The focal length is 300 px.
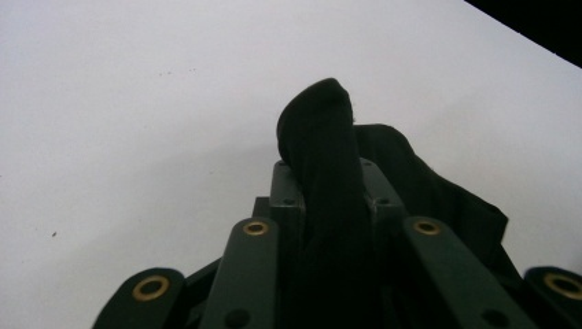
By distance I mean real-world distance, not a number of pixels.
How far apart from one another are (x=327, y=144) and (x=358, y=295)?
44 mm

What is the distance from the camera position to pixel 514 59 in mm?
337

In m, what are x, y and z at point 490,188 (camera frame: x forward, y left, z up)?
(0.211, -0.142, -0.017)

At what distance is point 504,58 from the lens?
0.334 metres

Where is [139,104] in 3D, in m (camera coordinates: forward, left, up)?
(0.191, 0.098, 0.039)

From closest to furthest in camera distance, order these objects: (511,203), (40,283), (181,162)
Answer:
(40,283) < (181,162) < (511,203)

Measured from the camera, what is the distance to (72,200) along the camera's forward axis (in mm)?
147

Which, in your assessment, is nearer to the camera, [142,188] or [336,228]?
[336,228]

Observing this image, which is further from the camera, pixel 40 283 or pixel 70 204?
pixel 70 204

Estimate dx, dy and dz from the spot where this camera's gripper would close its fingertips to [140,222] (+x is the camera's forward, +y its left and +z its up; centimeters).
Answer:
(3.4, 8.5, -2.2)

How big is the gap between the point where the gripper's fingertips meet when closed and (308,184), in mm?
25

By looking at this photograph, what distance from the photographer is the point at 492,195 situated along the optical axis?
0.207 meters

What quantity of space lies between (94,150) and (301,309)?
0.156 m

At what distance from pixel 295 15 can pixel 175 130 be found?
18.6 centimetres

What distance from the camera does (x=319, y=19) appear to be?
0.985 feet

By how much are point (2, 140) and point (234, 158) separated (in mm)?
123

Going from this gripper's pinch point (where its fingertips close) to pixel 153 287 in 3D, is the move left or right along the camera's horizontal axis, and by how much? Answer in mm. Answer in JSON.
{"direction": "left", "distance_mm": 38}

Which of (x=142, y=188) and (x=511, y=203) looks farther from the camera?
(x=511, y=203)

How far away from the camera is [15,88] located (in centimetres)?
17.9

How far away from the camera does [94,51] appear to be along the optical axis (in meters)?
0.211

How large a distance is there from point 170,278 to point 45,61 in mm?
215

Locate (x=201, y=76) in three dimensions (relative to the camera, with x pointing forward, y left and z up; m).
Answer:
(0.218, 0.066, 0.065)

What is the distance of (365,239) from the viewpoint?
75 millimetres

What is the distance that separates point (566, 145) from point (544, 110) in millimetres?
45

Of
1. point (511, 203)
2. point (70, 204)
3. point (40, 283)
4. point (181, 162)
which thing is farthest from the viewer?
point (511, 203)

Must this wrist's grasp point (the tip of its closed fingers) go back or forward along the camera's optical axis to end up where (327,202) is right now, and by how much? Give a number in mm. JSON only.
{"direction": "back", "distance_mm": 32}

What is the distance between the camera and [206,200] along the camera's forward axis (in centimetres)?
16.2
